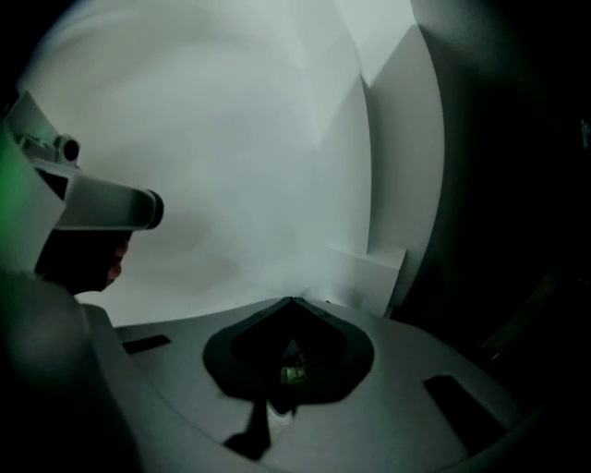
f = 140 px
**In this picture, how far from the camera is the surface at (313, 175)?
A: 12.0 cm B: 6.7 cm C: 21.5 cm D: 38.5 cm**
D: 38.5 cm

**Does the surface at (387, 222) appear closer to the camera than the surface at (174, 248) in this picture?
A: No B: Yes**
A: No

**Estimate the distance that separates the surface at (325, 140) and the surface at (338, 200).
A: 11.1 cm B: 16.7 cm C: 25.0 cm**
B: 16.7 cm

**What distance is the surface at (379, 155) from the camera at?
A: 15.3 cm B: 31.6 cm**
B: 31.6 cm

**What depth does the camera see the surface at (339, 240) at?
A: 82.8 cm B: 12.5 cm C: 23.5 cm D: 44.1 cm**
D: 44.1 cm

